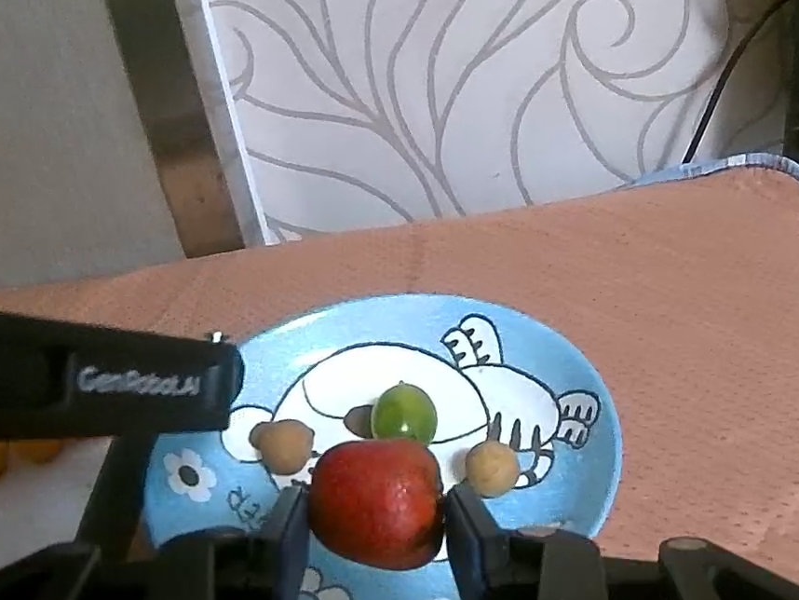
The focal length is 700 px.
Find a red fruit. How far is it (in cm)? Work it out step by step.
Position in the image: (373, 491)
Opposite edges: (376, 440), (376, 567)
Span in pixels = 567 − 440 = 127 px
Physical span ≈ 2.7 cm
Depth = focal length × physical span / span in pixels = 700 × 2.7 / 127 = 14.9 cm
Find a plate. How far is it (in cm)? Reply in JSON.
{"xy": [493, 369], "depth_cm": 34.4}
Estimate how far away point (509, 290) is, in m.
0.41
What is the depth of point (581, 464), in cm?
27.9
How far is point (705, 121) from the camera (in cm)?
52.3
